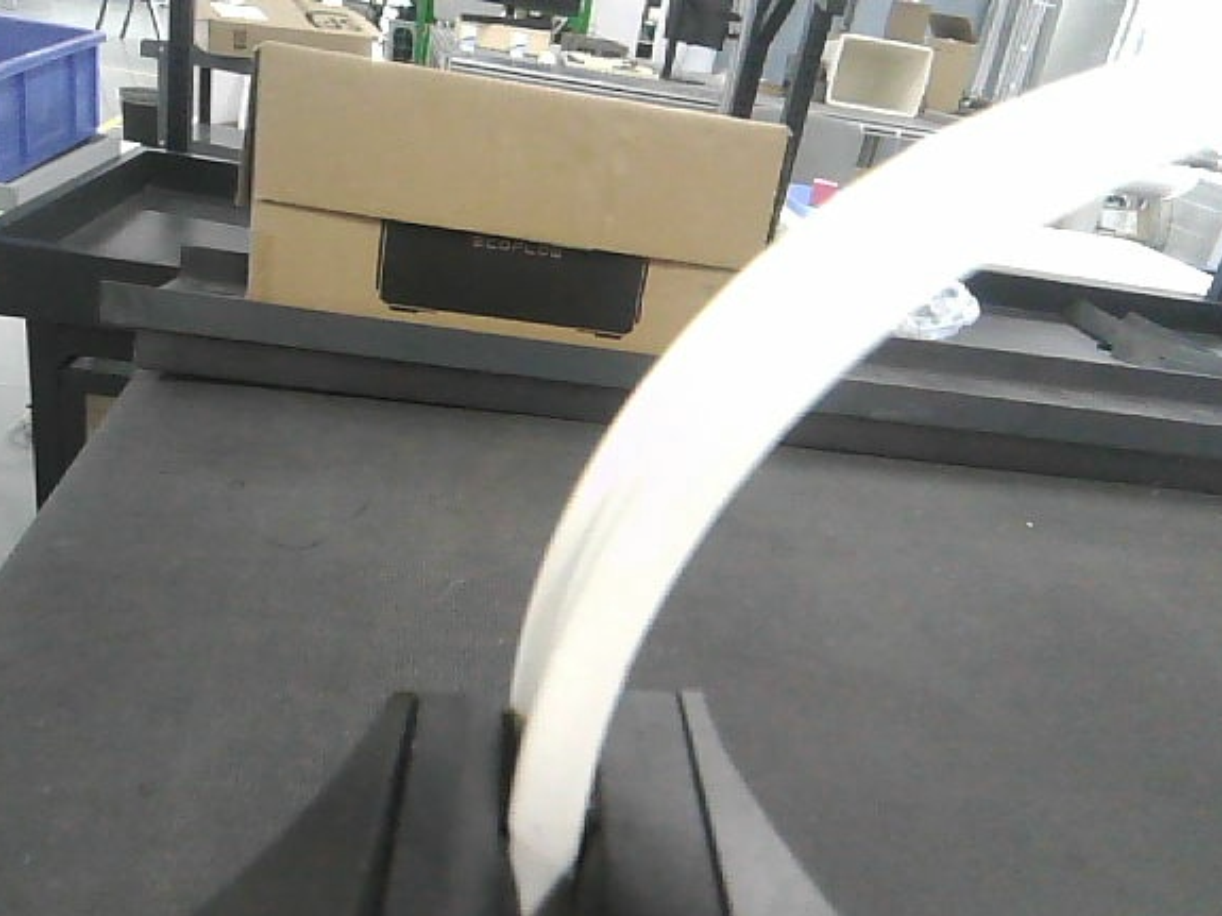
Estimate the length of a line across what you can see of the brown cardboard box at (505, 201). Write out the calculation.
Physical span ≈ 20.8 cm
Endpoints: (486, 329), (524, 86)
Apparent span = √((524 − 486)² + (329 − 86)²) = 246 px
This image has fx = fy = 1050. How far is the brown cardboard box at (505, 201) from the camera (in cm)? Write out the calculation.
Depth = focal length × physical span ÷ apparent span = 1050 × 20.8 ÷ 246 = 88.8 cm
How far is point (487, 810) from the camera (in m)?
0.087
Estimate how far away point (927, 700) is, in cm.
67.9
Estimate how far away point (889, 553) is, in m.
0.849
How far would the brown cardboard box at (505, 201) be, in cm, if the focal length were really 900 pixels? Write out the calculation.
Depth = focal length × physical span ÷ apparent span = 900 × 20.8 ÷ 246 = 76.1 cm
